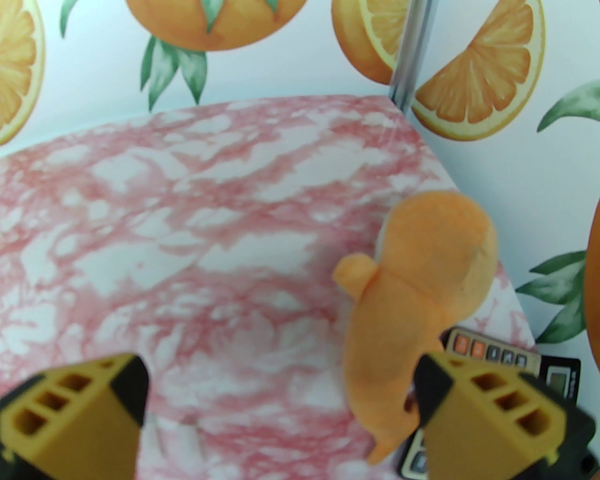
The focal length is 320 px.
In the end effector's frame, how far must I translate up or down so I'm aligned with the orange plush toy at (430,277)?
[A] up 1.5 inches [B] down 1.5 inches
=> [B]
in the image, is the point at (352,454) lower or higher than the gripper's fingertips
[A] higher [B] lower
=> [B]
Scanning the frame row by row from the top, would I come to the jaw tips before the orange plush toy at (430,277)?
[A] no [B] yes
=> [A]
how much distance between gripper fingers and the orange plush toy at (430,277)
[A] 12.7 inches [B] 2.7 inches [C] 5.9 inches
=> [C]
